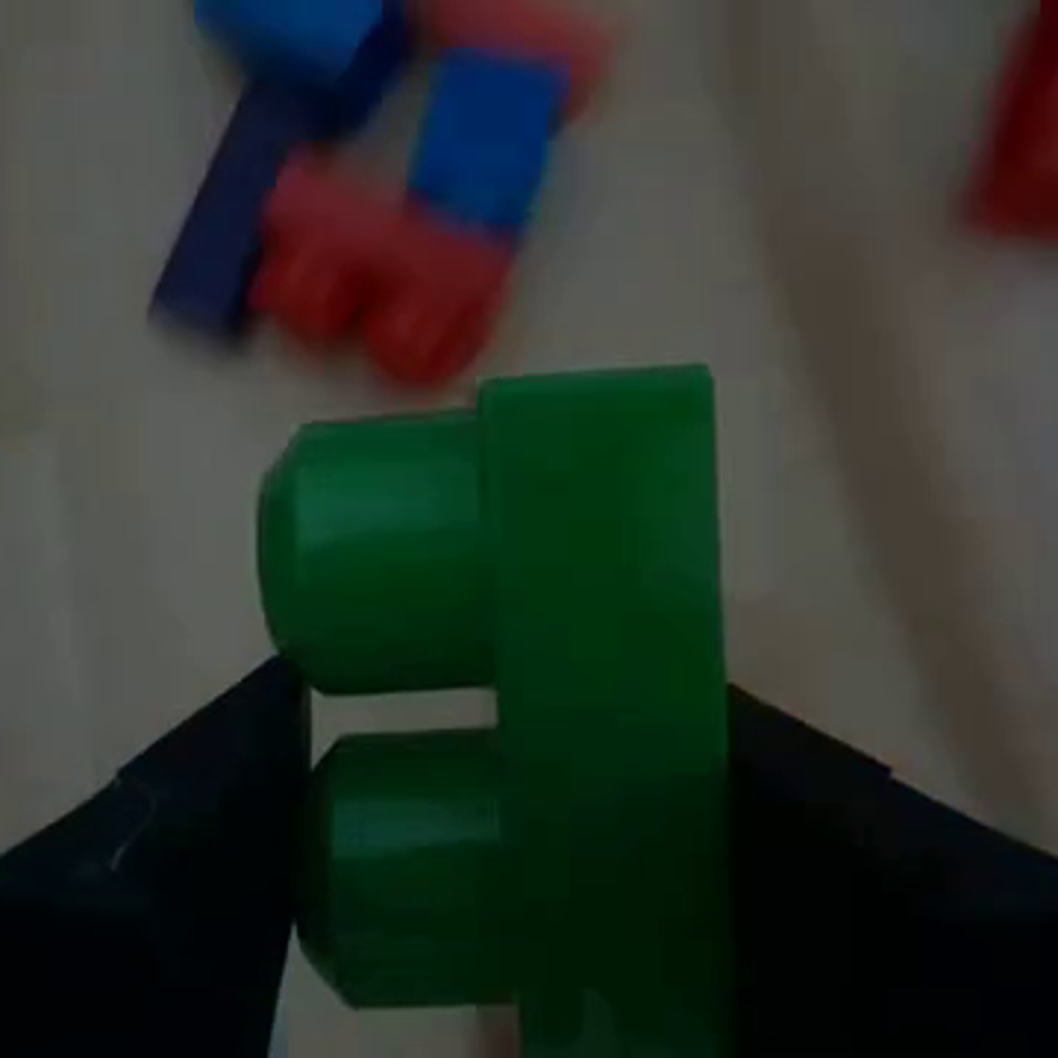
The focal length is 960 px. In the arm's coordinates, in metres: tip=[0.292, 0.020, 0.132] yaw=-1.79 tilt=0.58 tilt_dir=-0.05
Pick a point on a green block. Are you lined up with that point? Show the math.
Green block: at (489, 542)
Where the gripper would land: (483, 698)
Gap right in the image ≈ 0.001 m
Gap up in the image ≈ 0.013 m
Image right, in the arm's axes = (cos(yaw), sin(yaw)) = (cos(-1.79), sin(-1.79)) = (-0.217, -0.976)
Image up, in the arm's axes = (-sin(yaw), cos(yaw)) = (0.976, -0.217)
Move = gap right × image right + gap up × image up = 0.001 × (-0.217, -0.976) + 0.013 × (0.976, -0.217) = (0.012, -0.004) m
New position = tip + move = (0.292, 0.020) + (0.012, -0.004) = (0.304, 0.016) m
Distance to move = √(0.012² + (-0.004)²) = 0.013 m
Lined up (within 0.02 m)? 0.013 < 0.02, so yes
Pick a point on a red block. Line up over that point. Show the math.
Red block: at (371, 265)
Where the gripper would land: (483, 698)
Gap right in the image ≈ -0.028 m
Gap up in the image ≈ 0.112 m
Image right, in the arm's axes = (cos(yaw), sin(yaw)) = (cos(-1.79), sin(-1.79)) = (-0.217, -0.976)
Image up, in the arm's axes = (-sin(yaw), cos(yaw)) = (0.976, -0.217)
Move = gap right × image right + gap up × image up = -0.028 × (-0.217, -0.976) + 0.112 × (0.976, -0.217) = (0.115, 0.003) m
New position = tip + move = (0.292, 0.020) + (0.115, 0.003) = (0.407, 0.023) m
Distance to move = √(0.115² + 0.003²) = 0.115 m
Lined up before the move (within 0.02 m)? 0.115 ≥ 0.02, so no
